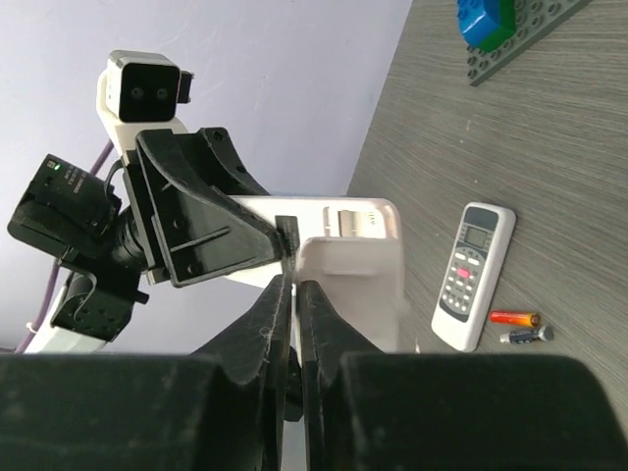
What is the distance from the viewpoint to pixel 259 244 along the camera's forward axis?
22.3 cm

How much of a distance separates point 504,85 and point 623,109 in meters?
0.13

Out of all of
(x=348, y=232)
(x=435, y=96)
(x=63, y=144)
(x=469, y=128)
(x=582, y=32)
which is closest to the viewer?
(x=348, y=232)

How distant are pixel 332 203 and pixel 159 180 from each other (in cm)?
12.2

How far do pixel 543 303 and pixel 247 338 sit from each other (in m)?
0.31

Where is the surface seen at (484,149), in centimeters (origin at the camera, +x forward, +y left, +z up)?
(42.0, -16.7, 8.4)

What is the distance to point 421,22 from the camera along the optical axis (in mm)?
577

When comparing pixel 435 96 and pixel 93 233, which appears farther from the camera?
pixel 435 96

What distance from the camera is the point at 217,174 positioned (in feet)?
0.92

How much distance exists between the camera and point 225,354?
78 mm

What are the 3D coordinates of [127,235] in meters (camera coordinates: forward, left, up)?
(0.309, 0.138, 0.000)

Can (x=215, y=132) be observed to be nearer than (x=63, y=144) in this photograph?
Yes

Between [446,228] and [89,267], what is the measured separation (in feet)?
1.13

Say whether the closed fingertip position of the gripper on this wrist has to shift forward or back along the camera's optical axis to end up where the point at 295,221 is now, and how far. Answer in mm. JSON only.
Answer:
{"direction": "forward", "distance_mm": 64}

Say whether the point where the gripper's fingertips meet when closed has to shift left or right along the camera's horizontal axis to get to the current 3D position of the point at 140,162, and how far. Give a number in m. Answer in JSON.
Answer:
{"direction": "left", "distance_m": 0.100}

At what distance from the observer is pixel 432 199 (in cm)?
48.4

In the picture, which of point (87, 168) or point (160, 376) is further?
point (87, 168)

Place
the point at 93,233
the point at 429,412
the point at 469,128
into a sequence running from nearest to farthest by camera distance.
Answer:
1. the point at 429,412
2. the point at 93,233
3. the point at 469,128

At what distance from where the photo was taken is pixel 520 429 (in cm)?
3.1

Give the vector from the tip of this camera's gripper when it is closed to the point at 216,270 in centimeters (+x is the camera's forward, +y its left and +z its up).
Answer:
(9.7, 5.0, -0.3)

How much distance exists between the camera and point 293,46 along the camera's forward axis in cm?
67.4

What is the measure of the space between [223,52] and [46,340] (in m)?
0.48

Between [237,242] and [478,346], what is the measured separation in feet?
0.85

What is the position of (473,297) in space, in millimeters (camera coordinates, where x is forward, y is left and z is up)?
(375, -139, -55)

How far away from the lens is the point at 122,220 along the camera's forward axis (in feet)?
1.04

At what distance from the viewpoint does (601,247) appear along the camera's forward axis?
0.29 m

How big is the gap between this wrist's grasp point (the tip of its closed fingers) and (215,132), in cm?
18.0
